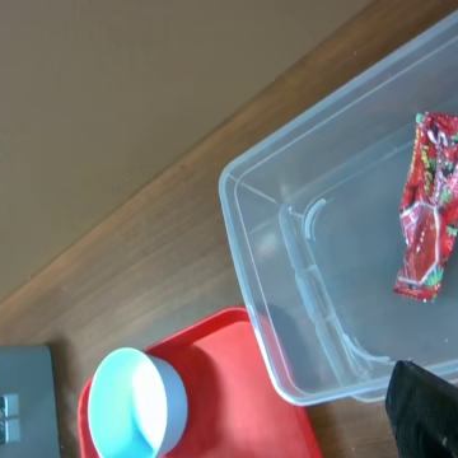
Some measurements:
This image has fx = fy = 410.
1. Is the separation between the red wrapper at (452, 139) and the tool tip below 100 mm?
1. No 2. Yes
1. No
